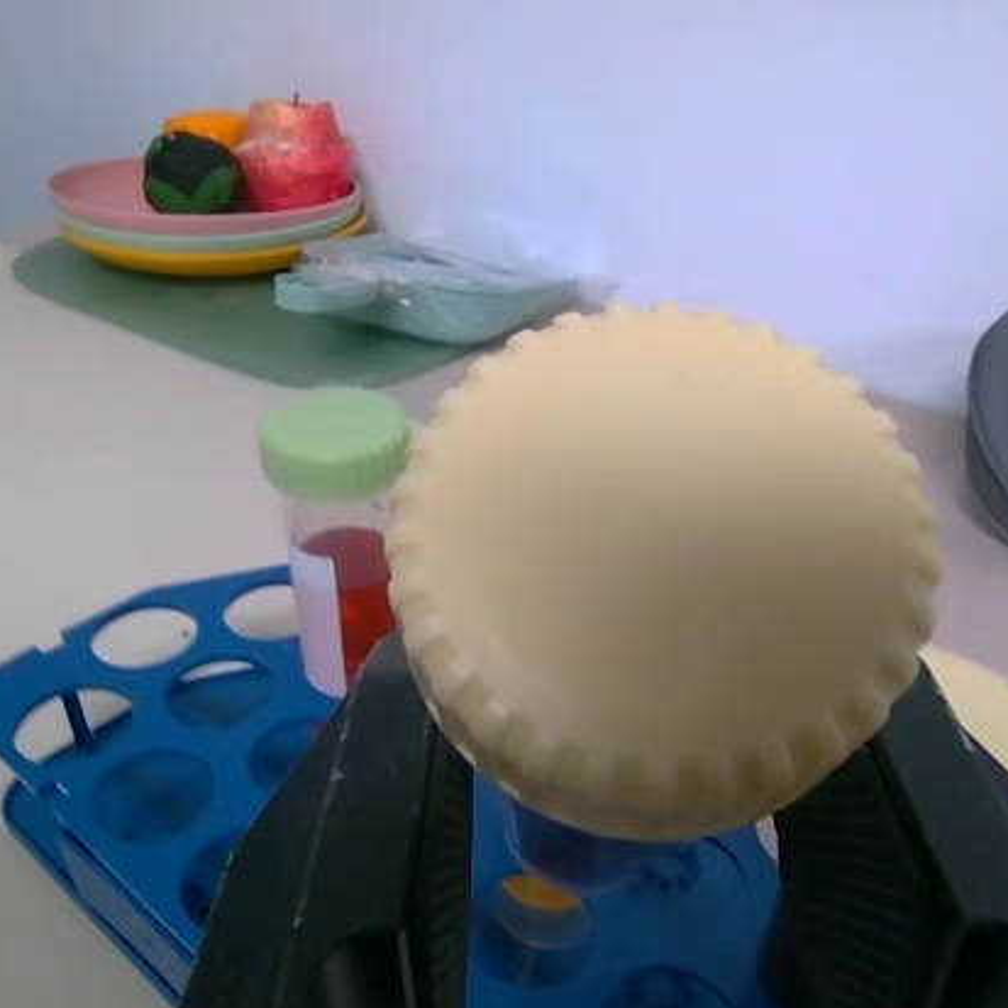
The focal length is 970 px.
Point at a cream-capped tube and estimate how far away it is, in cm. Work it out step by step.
Location: (665, 567)
Endpoints: (466, 376), (846, 756)
Size in the image = sqrt((846 - 466)^2 + (756 - 376)^2) = 537 px
Real size: about 3.7 cm
Distance = focal length * real size / size in the image = 970 * 3.7 / 537 = 6.7 cm
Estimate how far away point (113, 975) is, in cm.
23.2
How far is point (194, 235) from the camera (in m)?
0.618
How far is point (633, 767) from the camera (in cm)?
5.9
